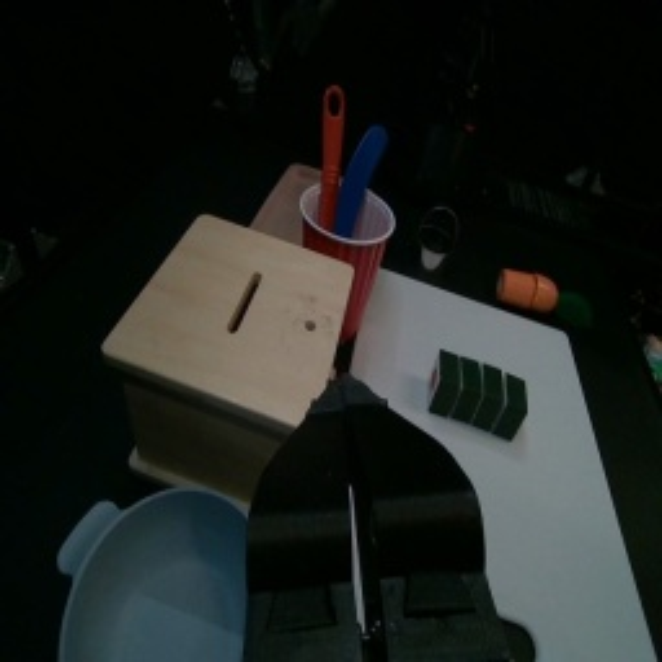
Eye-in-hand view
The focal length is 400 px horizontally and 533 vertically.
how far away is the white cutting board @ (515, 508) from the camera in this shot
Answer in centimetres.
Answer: Roughly 34.8 cm
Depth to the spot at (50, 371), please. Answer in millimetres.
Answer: Roughly 359 mm
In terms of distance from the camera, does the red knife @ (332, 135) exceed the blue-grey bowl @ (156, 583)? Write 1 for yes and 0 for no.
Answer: 1
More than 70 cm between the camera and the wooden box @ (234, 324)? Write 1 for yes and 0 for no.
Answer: 0
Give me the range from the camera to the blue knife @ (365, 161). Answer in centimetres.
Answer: Roughly 43.1 cm
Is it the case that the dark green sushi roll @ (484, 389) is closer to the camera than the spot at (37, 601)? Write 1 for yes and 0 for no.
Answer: 0
